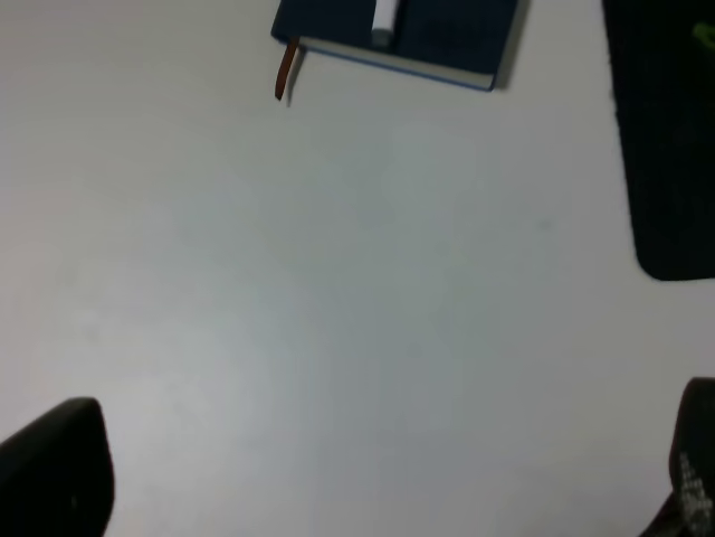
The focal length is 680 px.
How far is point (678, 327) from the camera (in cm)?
40.7
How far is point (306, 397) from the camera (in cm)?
41.5
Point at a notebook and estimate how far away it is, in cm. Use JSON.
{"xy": [447, 34], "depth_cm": 44.4}
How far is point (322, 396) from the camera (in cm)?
41.4
